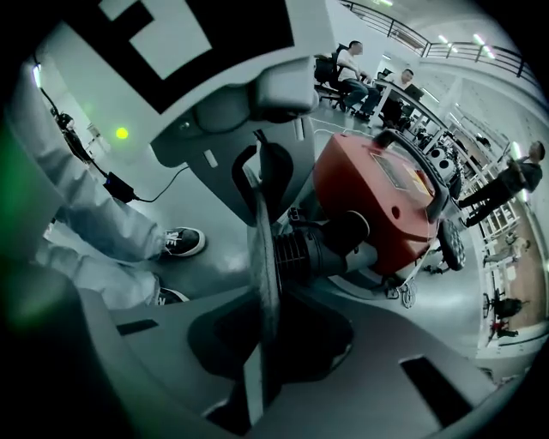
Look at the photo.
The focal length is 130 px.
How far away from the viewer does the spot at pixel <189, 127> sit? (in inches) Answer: Around 2.4 inches.
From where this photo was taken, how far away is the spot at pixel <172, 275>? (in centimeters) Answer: Around 38.9 centimeters.
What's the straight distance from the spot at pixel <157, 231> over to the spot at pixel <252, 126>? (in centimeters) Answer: Around 50.6 centimeters.
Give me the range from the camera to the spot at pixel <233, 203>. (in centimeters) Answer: Around 11.0 centimeters.
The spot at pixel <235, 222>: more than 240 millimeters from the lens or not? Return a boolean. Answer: True
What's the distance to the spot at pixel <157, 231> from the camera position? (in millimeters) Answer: Around 362 millimeters.
